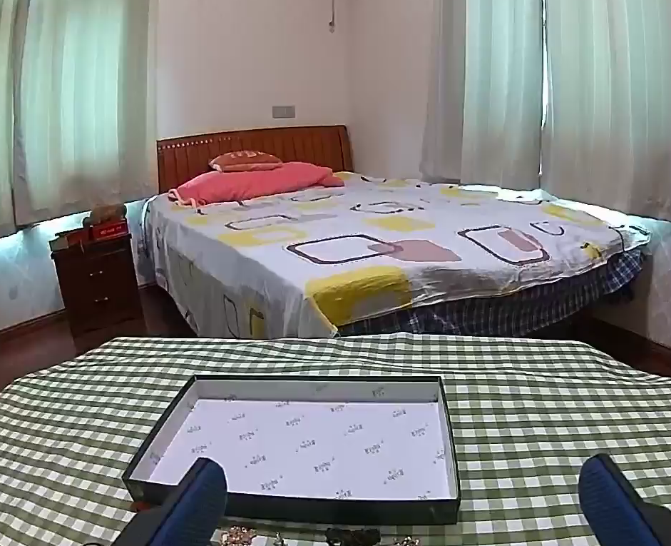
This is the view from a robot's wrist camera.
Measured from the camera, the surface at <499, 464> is 38.5 cm away.
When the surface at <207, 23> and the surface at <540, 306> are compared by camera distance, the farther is the surface at <207, 23>.
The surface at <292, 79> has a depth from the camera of 280.1 cm.
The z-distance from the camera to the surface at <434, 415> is 47.8 cm.
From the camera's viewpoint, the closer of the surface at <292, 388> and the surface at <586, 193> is the surface at <292, 388>.
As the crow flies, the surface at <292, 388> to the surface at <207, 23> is 267.8 cm.
